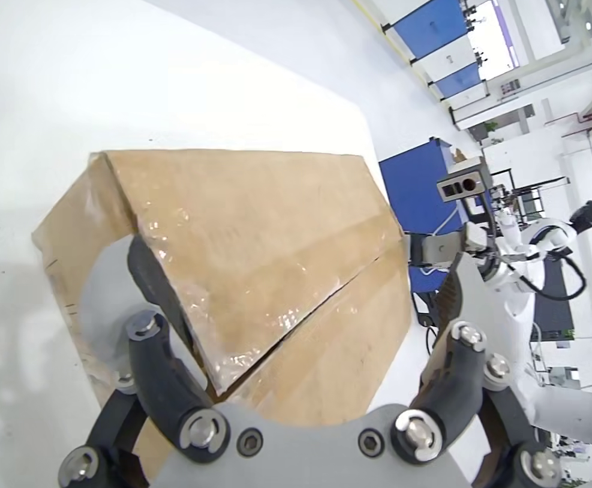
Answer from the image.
1. Camera-to-box at pixel 249,210 range?
17 cm
2. Along the viewing direction, how far away is the spot at pixel 432,51?
447 cm
3. Could you check which is nearer to the camera, the spot at pixel 504,53 or the spot at pixel 475,138?
The spot at pixel 504,53
